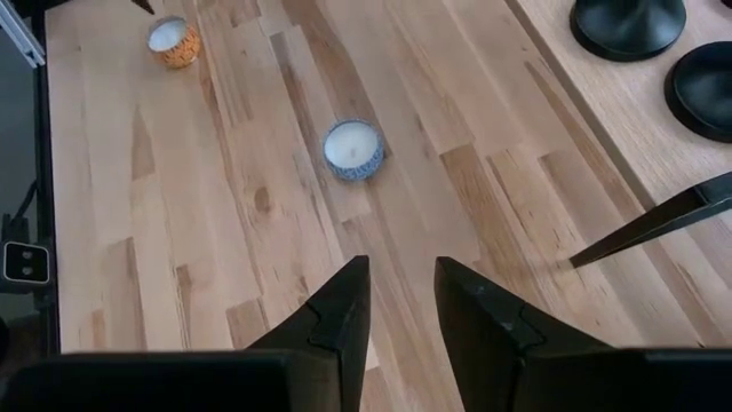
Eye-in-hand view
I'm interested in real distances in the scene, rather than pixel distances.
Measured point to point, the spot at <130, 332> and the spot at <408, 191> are 32.7 centimetres apart.
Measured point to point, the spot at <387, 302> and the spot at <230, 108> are 30.6 centimetres apart.
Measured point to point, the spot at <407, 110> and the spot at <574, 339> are 38.7 centimetres apart.
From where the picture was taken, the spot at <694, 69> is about 22.5 centimetres away.
